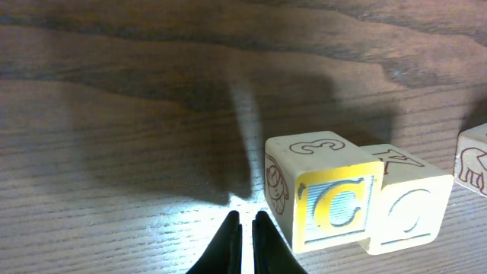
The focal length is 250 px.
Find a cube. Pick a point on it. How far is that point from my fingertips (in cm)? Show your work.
Where the fingertips would meet: at (242, 224), depth: about 9.5 cm
Cube: at (323, 174), depth: about 7.3 cm
Ahead = object depth - fingertip depth = 7.3 - 9.5 = -2.2 cm
Right of the fingertips: about 2.4 cm
Down from the fingertips: about -2.3 cm
Distance = sqrt(ahead^2 + right^2 + down^2) = sqrt((-2.2)^2 + 2.4^2 + (-2.3)^2) = 4.0 cm
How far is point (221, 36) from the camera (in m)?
0.081
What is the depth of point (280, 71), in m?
0.090
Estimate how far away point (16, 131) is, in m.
0.077
